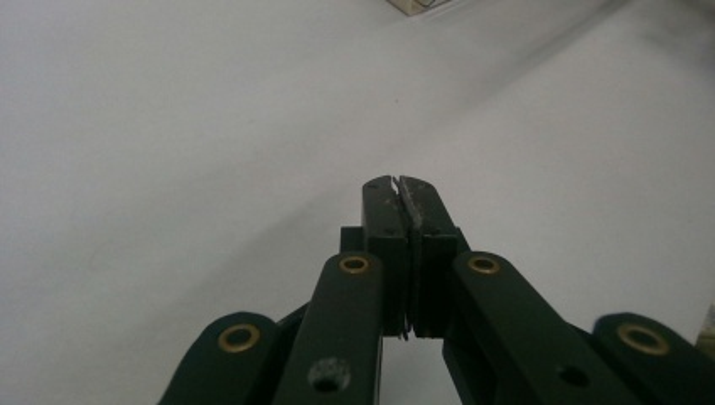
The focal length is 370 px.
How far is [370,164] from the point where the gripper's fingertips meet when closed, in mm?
53

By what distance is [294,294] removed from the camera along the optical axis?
0.408ft

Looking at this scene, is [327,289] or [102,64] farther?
[102,64]

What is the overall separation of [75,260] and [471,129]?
17.3 centimetres

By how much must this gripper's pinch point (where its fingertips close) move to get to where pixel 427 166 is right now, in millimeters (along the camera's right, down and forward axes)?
(22, -18, 54)

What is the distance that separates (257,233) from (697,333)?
0.571 feet

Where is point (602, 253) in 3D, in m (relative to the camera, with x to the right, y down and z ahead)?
(0.105, 0.022, 0.156)

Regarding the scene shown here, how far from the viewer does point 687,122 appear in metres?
0.219

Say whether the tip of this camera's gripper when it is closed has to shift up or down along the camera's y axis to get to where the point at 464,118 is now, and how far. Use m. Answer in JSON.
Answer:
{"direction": "up", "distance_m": 0.045}

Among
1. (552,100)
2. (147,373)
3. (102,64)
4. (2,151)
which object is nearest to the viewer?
(147,373)

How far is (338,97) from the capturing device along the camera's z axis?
180 millimetres

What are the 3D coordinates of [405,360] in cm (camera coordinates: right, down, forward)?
(1.6, 5.1, 11.9)

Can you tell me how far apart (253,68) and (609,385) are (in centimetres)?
18.3

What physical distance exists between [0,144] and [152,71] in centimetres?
6.3

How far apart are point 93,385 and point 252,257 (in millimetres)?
56

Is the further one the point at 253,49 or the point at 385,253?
the point at 253,49

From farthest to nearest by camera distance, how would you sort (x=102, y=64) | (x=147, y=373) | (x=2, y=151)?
(x=102, y=64), (x=2, y=151), (x=147, y=373)

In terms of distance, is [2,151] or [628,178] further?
[628,178]

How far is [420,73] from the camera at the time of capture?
20.1 cm

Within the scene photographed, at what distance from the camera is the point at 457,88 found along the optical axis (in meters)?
0.201

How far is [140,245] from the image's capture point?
12.4 centimetres

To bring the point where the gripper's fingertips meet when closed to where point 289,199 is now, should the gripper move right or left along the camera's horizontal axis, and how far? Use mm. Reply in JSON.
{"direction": "left", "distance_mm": 37}

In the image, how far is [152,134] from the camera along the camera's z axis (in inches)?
5.90

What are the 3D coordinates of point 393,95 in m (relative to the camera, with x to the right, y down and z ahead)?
(0.018, -0.055, 0.188)

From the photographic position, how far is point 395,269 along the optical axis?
0.270 feet

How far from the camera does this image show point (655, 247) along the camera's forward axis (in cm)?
16.3

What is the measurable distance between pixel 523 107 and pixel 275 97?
134 millimetres
